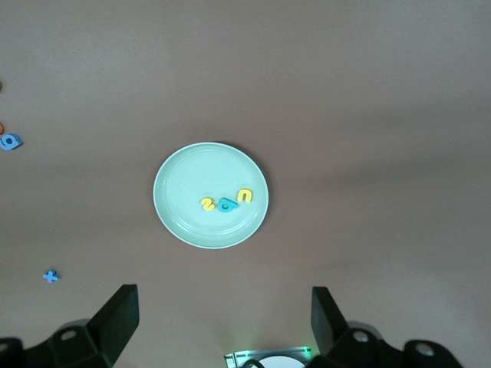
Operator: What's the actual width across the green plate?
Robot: 20.0 cm
